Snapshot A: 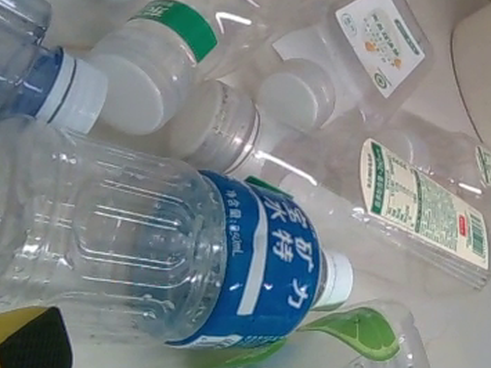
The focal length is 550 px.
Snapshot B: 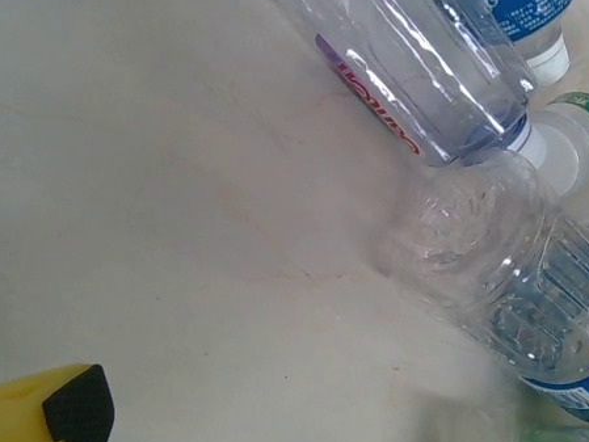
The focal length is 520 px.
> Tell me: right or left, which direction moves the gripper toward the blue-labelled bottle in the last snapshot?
right
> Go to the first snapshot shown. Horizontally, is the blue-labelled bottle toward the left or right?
left
